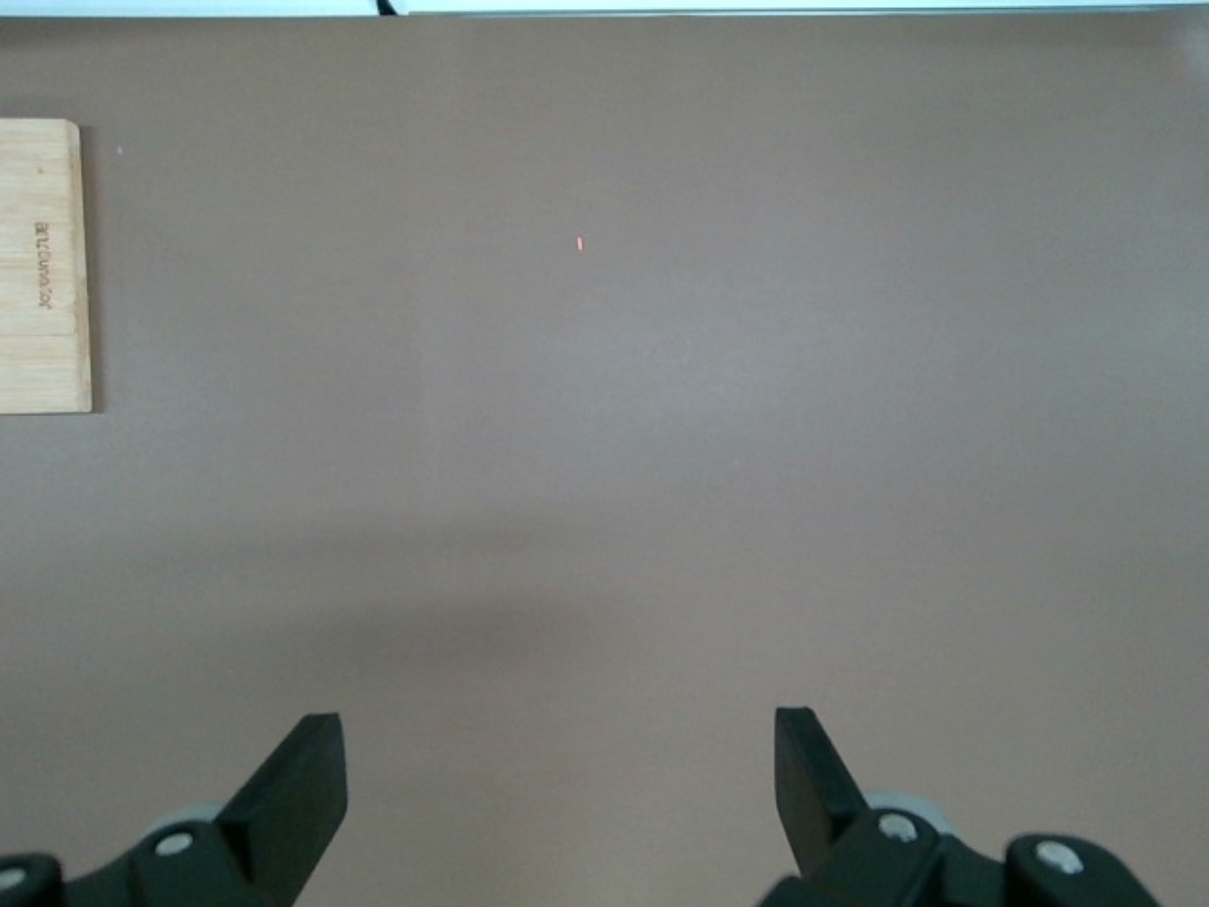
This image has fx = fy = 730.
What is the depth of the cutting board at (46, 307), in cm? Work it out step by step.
True size ≈ 23.7 cm
Endpoints: (46, 119), (46, 412)
Size in pixels = 412 − 119 = 293 px
Distance from the camera = focal length × true size ÷ size in pixels = 730 × 23.7 ÷ 293 = 59.0 cm
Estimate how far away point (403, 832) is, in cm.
63.5
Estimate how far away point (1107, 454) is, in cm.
64.5
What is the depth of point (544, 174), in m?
0.62
